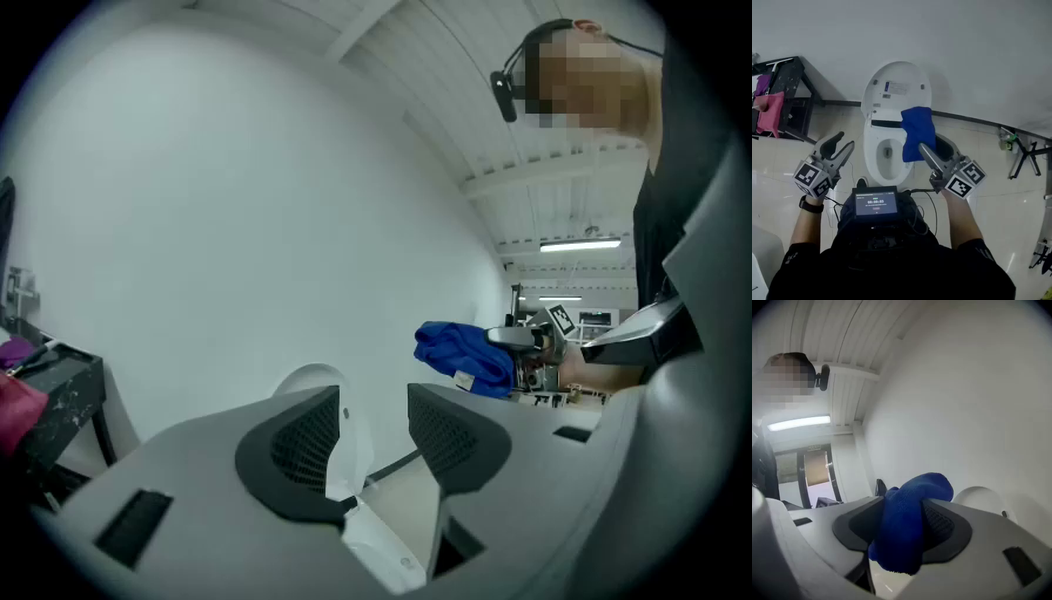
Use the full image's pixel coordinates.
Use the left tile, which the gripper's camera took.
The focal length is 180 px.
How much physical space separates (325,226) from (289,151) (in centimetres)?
35.1

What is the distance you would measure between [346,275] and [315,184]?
40.0 centimetres

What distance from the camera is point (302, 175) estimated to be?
1.913 ft

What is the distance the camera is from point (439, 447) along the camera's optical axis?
79mm

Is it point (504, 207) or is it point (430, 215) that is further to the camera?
point (504, 207)

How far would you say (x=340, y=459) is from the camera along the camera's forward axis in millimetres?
487

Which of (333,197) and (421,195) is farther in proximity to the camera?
(421,195)

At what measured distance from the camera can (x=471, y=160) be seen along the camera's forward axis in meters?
1.33

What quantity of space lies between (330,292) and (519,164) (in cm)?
204.6

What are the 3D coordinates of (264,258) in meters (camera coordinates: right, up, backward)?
(-0.360, 0.129, -0.505)

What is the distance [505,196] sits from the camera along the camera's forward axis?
5.245 feet

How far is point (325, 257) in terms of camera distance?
0.65 metres

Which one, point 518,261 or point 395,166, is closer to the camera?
point 395,166

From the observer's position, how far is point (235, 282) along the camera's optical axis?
448 millimetres

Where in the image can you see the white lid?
[307, 385]

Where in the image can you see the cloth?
(464, 351)

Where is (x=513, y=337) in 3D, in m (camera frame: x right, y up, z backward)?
(0.202, -0.057, -0.221)

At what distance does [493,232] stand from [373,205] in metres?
2.46

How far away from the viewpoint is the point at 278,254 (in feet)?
1.75
